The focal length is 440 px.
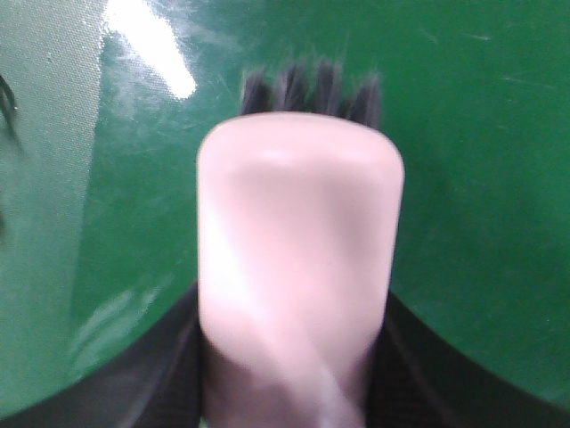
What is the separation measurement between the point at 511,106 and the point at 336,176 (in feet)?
0.547

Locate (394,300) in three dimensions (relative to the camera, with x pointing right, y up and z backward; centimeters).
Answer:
(2.7, -2.4, -10.8)

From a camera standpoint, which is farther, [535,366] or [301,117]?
[535,366]

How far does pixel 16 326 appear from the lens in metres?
0.251

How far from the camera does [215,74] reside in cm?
21.1

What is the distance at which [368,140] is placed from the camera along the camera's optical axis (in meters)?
0.089

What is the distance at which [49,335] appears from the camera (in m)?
0.252

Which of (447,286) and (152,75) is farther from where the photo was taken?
(447,286)

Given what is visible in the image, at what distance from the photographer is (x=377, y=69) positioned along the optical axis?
21.0 cm

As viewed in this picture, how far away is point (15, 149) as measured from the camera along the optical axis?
0.734 feet

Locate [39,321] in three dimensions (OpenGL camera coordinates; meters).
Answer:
(-0.138, -0.068, -0.250)

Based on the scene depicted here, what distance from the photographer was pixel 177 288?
0.242 metres

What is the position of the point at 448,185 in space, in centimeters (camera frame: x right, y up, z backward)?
(8.1, 0.7, -22.1)

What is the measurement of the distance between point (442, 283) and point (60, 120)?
8.34 inches

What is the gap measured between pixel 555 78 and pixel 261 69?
0.138 metres

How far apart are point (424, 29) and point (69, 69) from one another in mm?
168

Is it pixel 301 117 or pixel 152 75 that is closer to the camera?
pixel 301 117

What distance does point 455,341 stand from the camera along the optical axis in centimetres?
24.3

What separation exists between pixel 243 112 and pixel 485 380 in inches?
5.05

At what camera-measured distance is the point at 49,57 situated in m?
0.212

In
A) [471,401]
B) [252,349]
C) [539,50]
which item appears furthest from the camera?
[539,50]

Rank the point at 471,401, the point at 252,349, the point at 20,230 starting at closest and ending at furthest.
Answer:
the point at 471,401
the point at 252,349
the point at 20,230

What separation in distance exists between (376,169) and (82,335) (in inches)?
8.99
